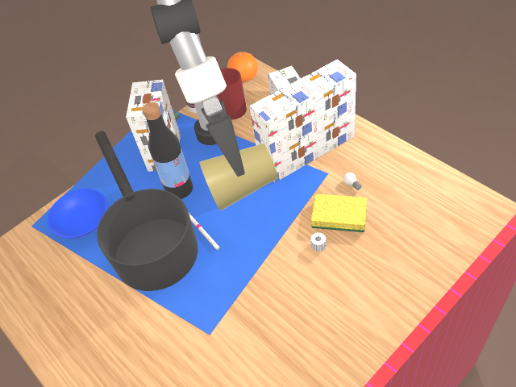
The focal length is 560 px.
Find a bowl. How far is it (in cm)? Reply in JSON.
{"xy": [76, 213], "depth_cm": 116.8}
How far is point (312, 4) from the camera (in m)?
2.814
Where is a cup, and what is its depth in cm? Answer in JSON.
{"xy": [243, 185], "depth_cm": 90.0}
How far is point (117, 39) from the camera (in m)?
2.813
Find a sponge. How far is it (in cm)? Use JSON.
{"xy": [339, 213], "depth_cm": 106.6}
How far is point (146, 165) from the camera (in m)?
1.210
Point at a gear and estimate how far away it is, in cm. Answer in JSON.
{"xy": [318, 242], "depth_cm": 103.5}
